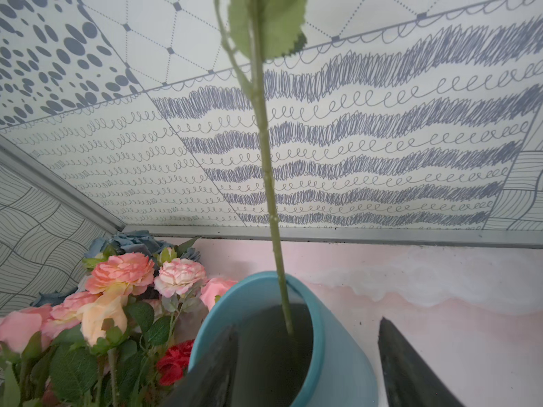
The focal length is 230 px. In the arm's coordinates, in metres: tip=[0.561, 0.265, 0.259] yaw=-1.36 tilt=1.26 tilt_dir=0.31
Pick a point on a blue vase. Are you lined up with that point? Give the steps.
Blue vase: pixel (339, 386)
Spot straight below the gripper: (315, 345)
Gap right in the picture ≈ 0.003 m
Gap up in the picture ≈ -0.009 m
Picture right, in the arm's axes = (cos(yaw), sin(yaw)) = (cos(-1.36), sin(-1.36)) = (0.209, -0.978)
Picture up, in the arm's axes = (-sin(yaw), cos(yaw)) = (0.978, 0.209)
Move = gap right × picture right + gap up × picture up = 0.003 × (0.209, -0.978) + (-0.009) × (0.978, 0.209) = (-0.008, -0.005) m
Goal = tip + move = (0.561, 0.265) + (-0.008, -0.005) = (0.553, 0.260) m
Distance to move = √((-0.008)² + (-0.005)²) = 0.009 m
Lined up (within 0.02 m)? 0.009 < 0.02, so yes
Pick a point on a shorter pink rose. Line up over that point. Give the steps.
Shorter pink rose: pixel (217, 286)
Spot straight below the gripper: (315, 345)
Gap right in the picture ≈ -0.180 m
Gap up in the picture ≈ 0.120 m
Picture right, in the arm's axes = (cos(yaw), sin(yaw)) = (cos(-1.36), sin(-1.36)) = (0.209, -0.978)
Picture up, in the arm's axes = (-sin(yaw), cos(yaw)) = (0.978, 0.209)
Move = gap right × picture right + gap up × picture up = -0.180 × (0.209, -0.978) + 0.120 × (0.978, 0.209) = (0.080, 0.201) m
Goal = tip + move = (0.561, 0.265) + (0.080, 0.201) = (0.641, 0.466) m
Distance to move = √(0.080² + 0.201²) = 0.216 m
Already lined up (within 0.02 m)? 0.216 ≥ 0.02, so no
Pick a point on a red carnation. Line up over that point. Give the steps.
Red carnation: pixel (171, 365)
Spot straight below the gripper: (315, 345)
Gap right in the picture ≈ -0.218 m
Gap up in the picture ≈ 0.033 m (measured in the arm's xy plane; from this camera angle, the point appears below the landing spot)
Picture right, in the arm's axes = (cos(yaw), sin(yaw)) = (cos(-1.36), sin(-1.36)) = (0.209, -0.978)
Picture up, in the arm's axes = (-sin(yaw), cos(yaw)) = (0.978, 0.209)
Move = gap right × picture right + gap up × picture up = -0.218 × (0.209, -0.978) + 0.033 × (0.978, 0.209) = (-0.013, 0.220) m
Goal = tip + move = (0.561, 0.265) + (-0.013, 0.220) = (0.548, 0.485) m
Distance to move = √((-0.013)² + 0.220²) = 0.220 m
Already lined up (within 0.02 m)? 0.220 ≥ 0.02, so no
